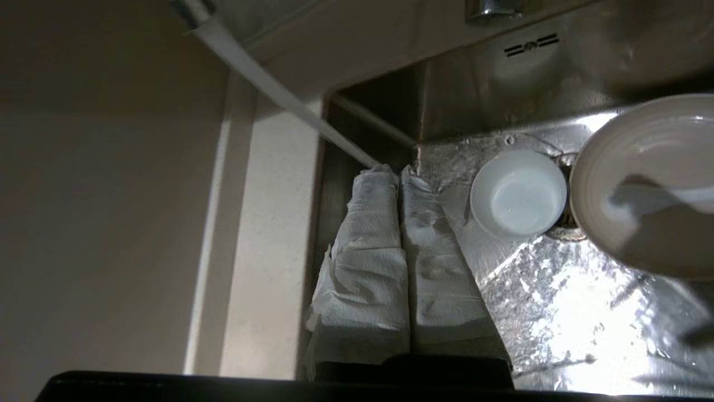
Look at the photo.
Prompt: How far off is the bowl @ <518, 193> from whoever took this picture?
A. 232 millimetres
B. 926 millimetres
C. 463 millimetres
Response: C

Prompt: How far does point <660, 76> lie from the point of view of this shot?
A. 361 millimetres
B. 238 millimetres
C. 157 millimetres
D. 104 millimetres
Response: A

Prompt: What distance separates point <184, 226> from the camera?
A. 483 millimetres
B. 224 millimetres
Response: A

Prompt: Tell me the distance between the camera and point <82, 307>.
A. 396 millimetres
B. 256 millimetres
Response: A

Prompt: i need the depth for point <164, 324>
A. 456 millimetres
B. 209 millimetres
Response: A

